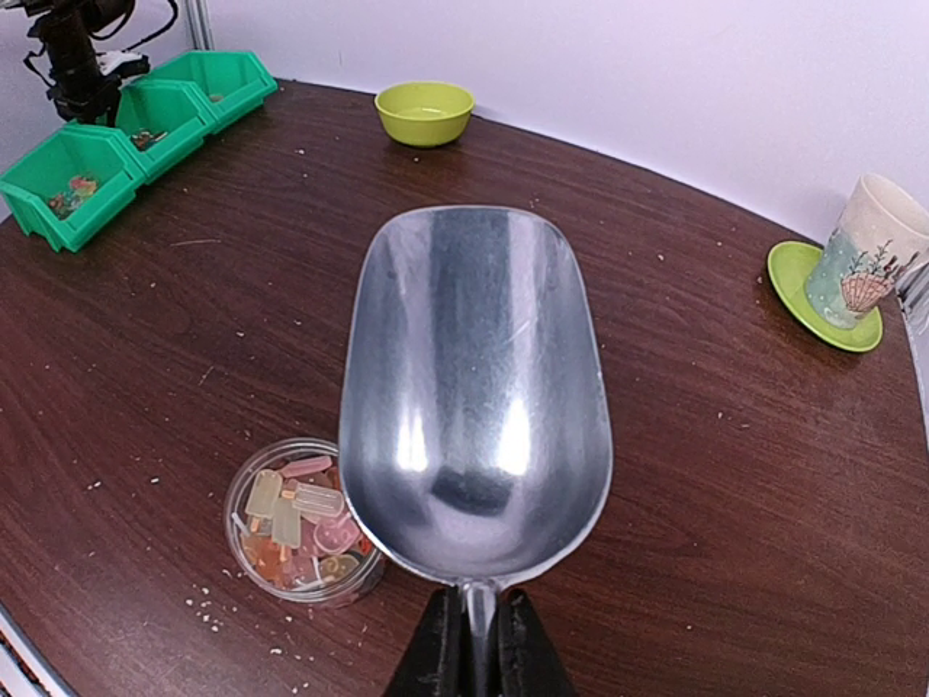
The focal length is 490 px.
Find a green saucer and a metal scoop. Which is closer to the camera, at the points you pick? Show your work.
Green saucer: pixel (791, 260), depth ≈ 44.8 cm
Metal scoop: pixel (475, 443), depth ≈ 12.3 cm
Compare the depths: 12.3 < 44.8
Closer to the camera: metal scoop
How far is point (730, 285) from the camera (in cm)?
43.1
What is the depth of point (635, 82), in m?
0.49
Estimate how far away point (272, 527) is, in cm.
22.5
